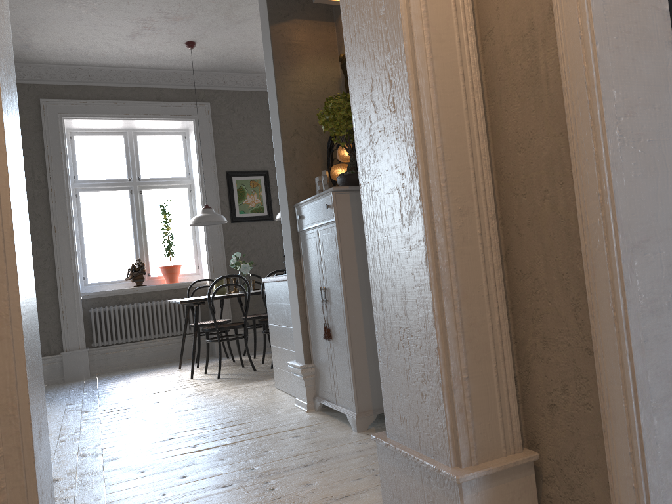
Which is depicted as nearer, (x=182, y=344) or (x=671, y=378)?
(x=671, y=378)

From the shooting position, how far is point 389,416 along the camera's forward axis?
181 centimetres

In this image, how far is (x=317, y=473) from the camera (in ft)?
8.11

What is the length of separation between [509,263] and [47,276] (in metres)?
5.75

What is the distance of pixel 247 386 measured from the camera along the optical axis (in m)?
4.67

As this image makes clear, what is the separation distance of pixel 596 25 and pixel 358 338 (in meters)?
2.12

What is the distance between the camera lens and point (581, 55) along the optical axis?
1.28m

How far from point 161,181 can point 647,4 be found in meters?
6.38

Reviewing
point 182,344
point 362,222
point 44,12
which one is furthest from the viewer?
point 182,344

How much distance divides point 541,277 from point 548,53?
1.83 feet

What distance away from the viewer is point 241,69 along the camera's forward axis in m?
6.80

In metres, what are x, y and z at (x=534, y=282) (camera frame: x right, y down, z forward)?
(0.46, 0.08, 1.54)

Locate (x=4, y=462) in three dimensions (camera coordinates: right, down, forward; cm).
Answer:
(-66, 39, 108)

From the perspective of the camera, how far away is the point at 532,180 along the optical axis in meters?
1.51

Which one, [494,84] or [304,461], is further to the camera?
[304,461]

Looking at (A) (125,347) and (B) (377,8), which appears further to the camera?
(A) (125,347)

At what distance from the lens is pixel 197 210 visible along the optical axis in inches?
276

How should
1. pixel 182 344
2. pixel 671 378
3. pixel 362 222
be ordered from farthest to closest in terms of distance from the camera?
1. pixel 182 344
2. pixel 362 222
3. pixel 671 378

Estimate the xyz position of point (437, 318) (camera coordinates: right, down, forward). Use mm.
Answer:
(200, 175, 1523)

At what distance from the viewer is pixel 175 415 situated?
389 cm

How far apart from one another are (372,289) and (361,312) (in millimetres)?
1274

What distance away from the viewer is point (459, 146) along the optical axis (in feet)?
5.12

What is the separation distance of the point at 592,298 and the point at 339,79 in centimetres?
292
